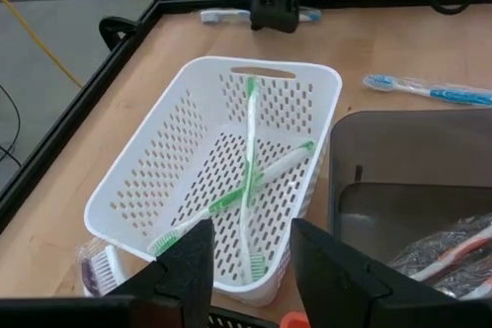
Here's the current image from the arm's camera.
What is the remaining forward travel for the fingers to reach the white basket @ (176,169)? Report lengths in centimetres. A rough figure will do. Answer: It's 20 cm.
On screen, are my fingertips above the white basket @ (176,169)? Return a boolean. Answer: False.
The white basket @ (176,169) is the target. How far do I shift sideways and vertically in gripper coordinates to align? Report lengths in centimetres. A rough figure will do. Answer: It's 5 cm to the left and 5 cm down in the gripper's frame.
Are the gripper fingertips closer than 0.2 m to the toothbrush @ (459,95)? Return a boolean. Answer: False
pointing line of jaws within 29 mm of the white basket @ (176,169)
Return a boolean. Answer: False
